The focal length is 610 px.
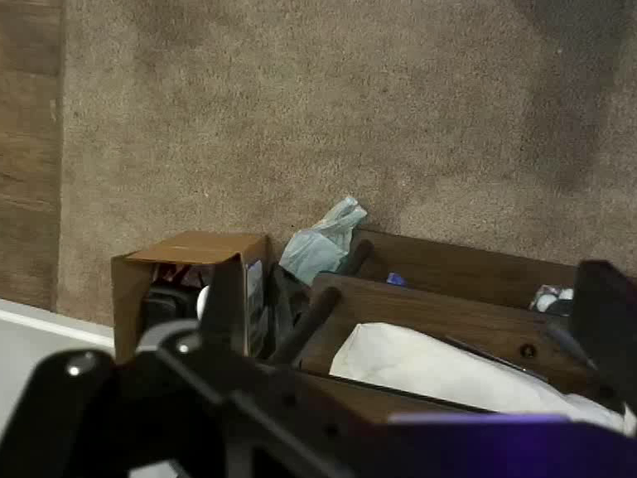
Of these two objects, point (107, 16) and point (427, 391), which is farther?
point (107, 16)

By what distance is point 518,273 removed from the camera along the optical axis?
1240 millimetres

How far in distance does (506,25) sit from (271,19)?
0.458m

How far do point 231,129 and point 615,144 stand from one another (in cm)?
75.9

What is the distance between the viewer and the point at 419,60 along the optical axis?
1.193m

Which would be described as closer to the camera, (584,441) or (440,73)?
(584,441)

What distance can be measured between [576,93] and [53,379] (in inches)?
47.88

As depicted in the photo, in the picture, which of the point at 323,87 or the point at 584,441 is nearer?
the point at 584,441

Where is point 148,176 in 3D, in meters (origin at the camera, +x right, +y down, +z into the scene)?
(-0.382, -0.140, 1.350)

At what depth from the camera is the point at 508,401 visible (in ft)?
2.507

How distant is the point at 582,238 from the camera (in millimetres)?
1210

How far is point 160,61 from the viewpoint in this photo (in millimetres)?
1290

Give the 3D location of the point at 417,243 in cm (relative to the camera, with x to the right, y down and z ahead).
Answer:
(20.3, 1.0, 126.5)

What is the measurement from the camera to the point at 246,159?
129.8cm

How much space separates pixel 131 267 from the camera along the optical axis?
3.757ft

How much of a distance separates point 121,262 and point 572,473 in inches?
43.79

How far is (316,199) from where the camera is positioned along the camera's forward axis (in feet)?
4.228

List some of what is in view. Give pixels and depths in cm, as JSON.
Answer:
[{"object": "cardboard box", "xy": [190, 275], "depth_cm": 119.3}]
